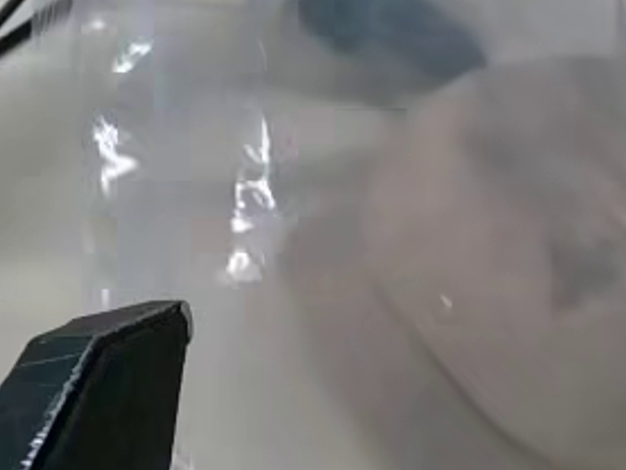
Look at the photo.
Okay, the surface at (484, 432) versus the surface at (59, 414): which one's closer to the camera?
surface at (59, 414)

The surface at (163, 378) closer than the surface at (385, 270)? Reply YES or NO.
YES

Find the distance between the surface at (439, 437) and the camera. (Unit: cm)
29

